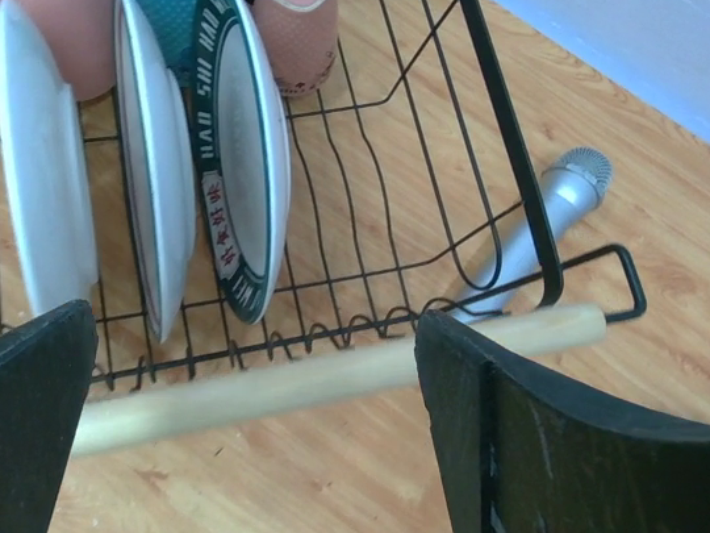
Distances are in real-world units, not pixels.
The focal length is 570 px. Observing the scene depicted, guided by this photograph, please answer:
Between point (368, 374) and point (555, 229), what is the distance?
289mm

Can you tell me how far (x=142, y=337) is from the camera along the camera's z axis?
1.255 feet

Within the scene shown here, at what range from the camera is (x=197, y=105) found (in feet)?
1.303

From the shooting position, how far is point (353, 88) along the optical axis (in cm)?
47.7

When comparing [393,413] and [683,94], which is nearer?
[393,413]

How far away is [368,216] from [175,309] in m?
0.218

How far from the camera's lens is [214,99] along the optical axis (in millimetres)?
379

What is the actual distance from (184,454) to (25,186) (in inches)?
9.00

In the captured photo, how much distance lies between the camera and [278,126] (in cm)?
26.0

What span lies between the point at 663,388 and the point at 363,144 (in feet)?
1.002

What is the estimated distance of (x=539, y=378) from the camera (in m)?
0.099

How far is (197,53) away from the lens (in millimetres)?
366

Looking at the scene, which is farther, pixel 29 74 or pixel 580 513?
pixel 29 74

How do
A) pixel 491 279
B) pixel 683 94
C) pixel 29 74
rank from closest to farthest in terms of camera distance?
pixel 29 74, pixel 491 279, pixel 683 94

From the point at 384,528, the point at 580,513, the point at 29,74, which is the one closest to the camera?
the point at 580,513

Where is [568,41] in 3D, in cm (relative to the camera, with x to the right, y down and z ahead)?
(19.5, -20.9, 54.5)

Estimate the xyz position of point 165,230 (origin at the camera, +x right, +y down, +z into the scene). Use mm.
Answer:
(-83, -15, 236)

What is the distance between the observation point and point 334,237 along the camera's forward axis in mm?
438

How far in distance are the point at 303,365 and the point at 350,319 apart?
21.5cm

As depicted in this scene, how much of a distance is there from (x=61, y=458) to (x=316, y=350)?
29.8cm

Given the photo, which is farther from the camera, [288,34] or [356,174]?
[356,174]

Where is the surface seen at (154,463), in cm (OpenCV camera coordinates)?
(-13.5, 13.3, 36.7)

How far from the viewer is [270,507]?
38.1 centimetres
